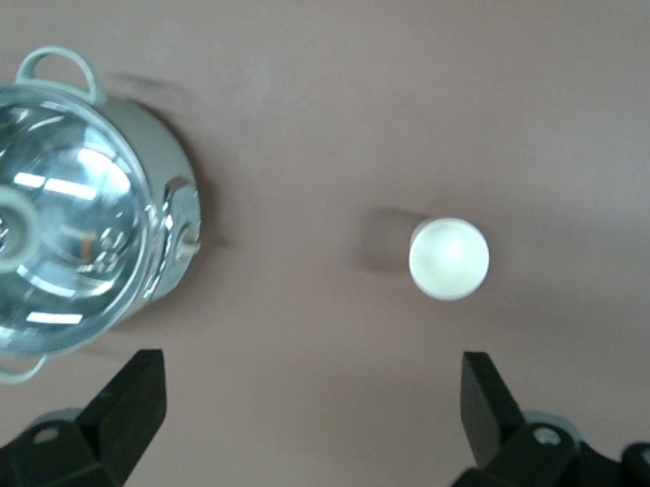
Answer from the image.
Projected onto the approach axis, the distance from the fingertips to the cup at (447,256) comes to 0.323 m.
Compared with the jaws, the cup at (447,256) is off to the right.
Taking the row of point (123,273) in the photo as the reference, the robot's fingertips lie below it.
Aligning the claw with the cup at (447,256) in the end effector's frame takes 0.110 m right and 0.032 m down.
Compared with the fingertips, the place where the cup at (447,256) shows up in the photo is higher.
